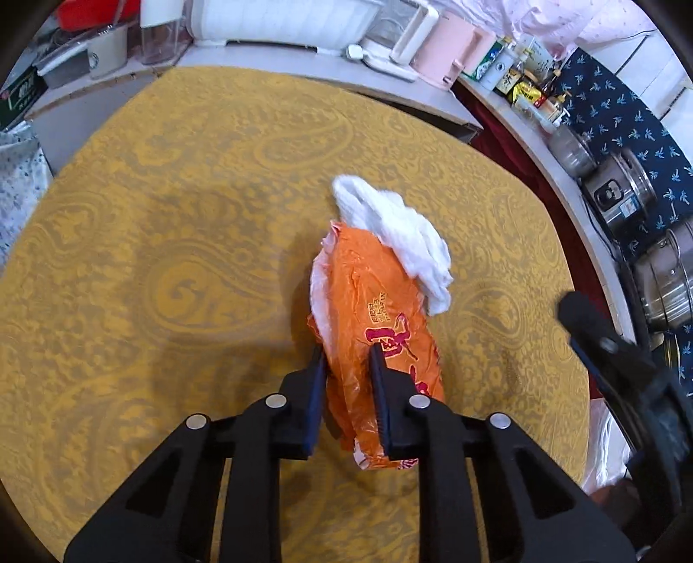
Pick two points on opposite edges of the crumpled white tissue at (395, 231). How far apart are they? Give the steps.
Physical size ≈ 11.0 cm
Edges: (343, 175), (447, 288)
Size in the image = √((447 - 343)² + (288 - 175)²) = 154 px
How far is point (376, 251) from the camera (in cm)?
15.2
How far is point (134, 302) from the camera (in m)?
0.123
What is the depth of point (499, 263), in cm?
24.8
